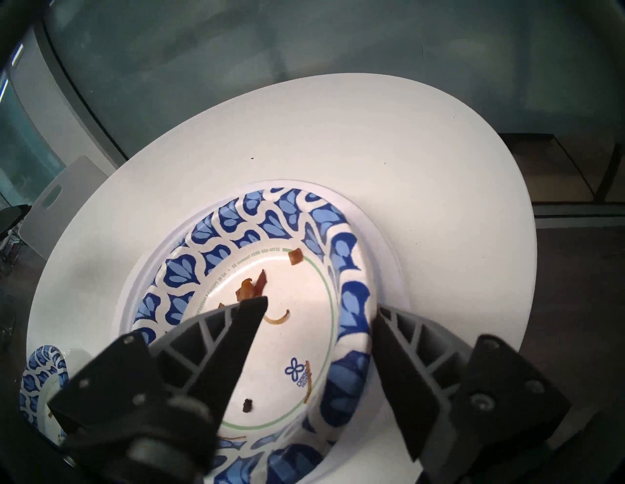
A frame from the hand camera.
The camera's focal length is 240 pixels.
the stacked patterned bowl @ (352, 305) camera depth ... 10.5 cm.
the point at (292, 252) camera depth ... 19.3 cm.
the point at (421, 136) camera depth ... 30.3 cm.
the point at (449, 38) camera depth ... 52.1 cm.
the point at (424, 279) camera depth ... 18.4 cm.
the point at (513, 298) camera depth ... 15.2 cm.
